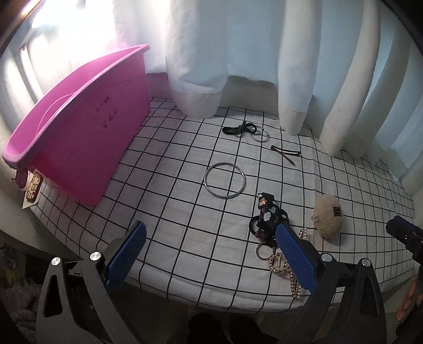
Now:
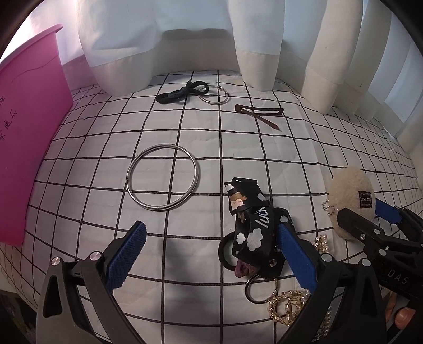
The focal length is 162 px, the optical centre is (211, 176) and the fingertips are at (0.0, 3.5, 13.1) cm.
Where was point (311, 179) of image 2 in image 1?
[307, 198]
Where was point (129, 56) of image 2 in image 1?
[206, 93]
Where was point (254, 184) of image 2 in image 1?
[272, 197]
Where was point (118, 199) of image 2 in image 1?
[197, 188]
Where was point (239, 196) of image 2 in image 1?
[263, 200]
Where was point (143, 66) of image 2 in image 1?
[214, 102]
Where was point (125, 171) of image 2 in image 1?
[203, 173]
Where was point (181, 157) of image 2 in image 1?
[236, 172]
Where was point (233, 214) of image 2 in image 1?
[259, 208]
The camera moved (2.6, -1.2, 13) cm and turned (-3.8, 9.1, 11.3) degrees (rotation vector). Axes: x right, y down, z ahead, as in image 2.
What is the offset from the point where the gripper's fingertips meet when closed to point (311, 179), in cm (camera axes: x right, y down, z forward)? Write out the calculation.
Match in image 1: (307, 198)
Lens distortion: too large to triangulate
Depth ≈ 15.4 cm
Right of the camera ≈ 11.0 cm
Down from the camera ≈ 0.3 cm
From the fingertips = (right, down, depth) − fingertips = (11.0, 0.3, 15.4) − (0.0, 3.5, 13.1) = (11.0, -3.2, 2.3) cm
Between the fingers? no
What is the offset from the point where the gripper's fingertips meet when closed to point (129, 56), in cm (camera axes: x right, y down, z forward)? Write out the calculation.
Match in image 1: (206, 93)
Lens distortion: too large to triangulate
Depth ≈ 16.8 cm
Right of the camera ≈ -12.1 cm
Down from the camera ≈ -17.9 cm
From the fingertips = (right, down, depth) − fingertips = (-12.1, -17.9, 16.8) − (0.0, 3.5, 13.1) = (-12.1, -21.4, 3.7) cm
Between the fingers? no
